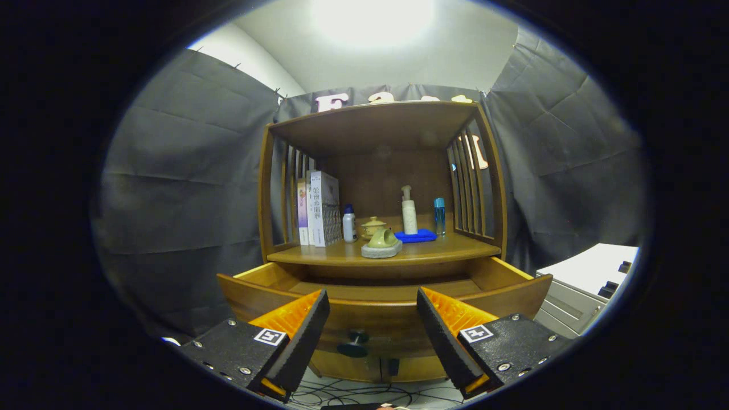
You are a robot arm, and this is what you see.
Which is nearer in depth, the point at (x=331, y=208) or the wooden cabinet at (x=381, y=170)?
the point at (x=331, y=208)

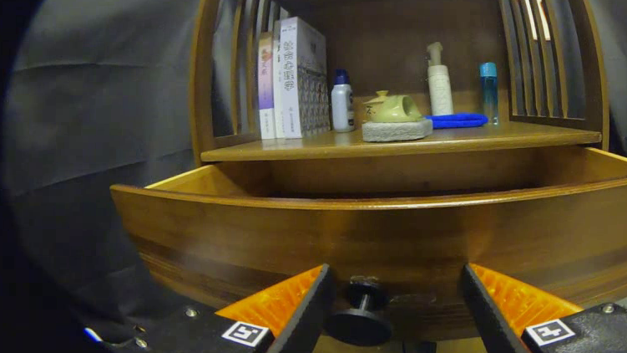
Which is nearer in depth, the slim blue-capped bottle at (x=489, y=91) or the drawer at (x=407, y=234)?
the drawer

